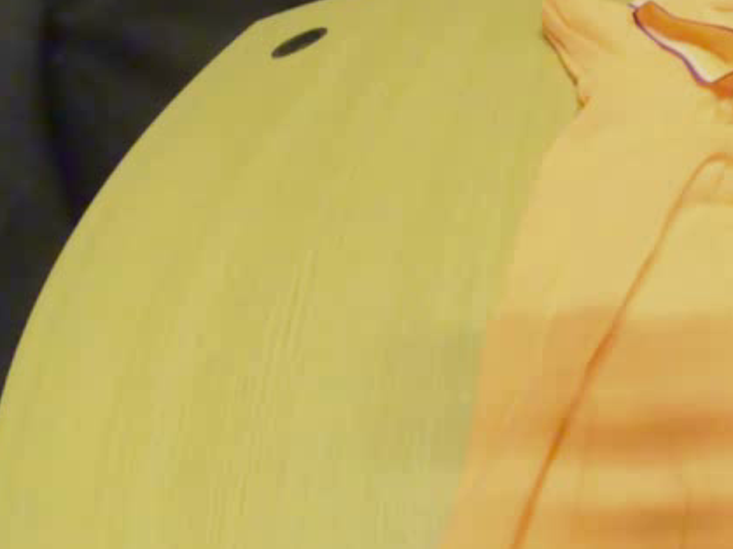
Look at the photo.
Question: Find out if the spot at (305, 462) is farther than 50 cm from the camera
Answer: no

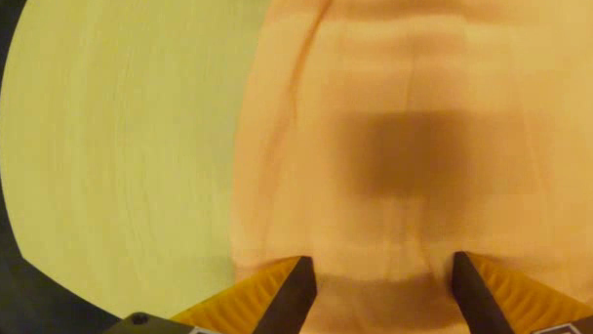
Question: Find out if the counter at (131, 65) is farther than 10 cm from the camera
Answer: yes

